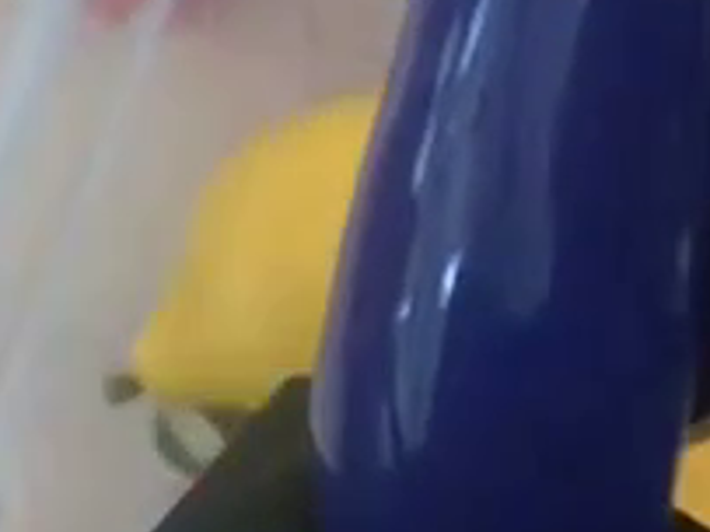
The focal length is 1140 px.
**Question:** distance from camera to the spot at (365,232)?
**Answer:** 6.5 cm

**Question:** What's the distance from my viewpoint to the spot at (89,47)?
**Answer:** 21.1 cm

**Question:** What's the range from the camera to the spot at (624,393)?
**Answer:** 6.2 cm

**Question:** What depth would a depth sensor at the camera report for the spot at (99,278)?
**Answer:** 20.9 cm

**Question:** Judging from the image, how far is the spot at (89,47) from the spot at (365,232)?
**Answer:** 16.0 cm

